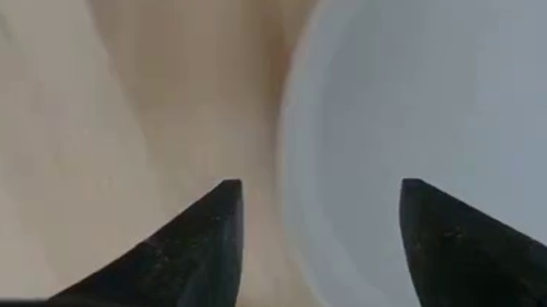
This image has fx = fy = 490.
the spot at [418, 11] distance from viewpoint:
0.128 meters
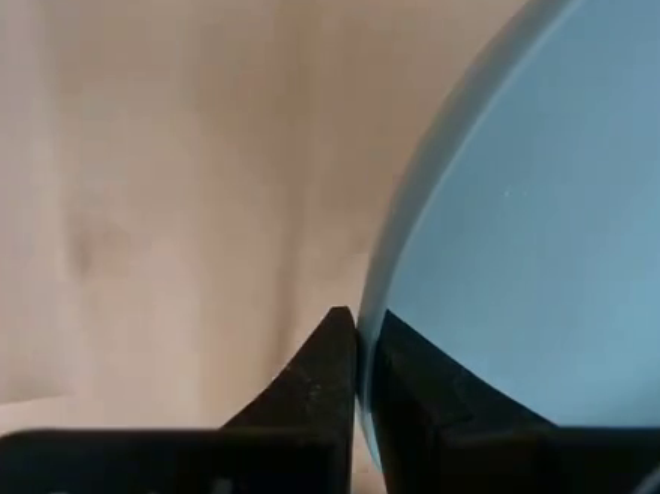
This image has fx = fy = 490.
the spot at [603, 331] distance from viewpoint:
0.148 meters
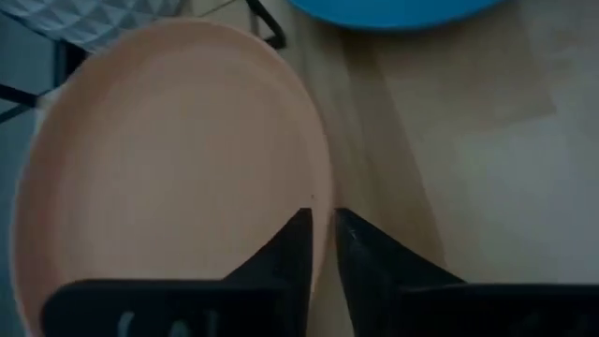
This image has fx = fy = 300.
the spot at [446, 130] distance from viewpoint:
0.158 meters
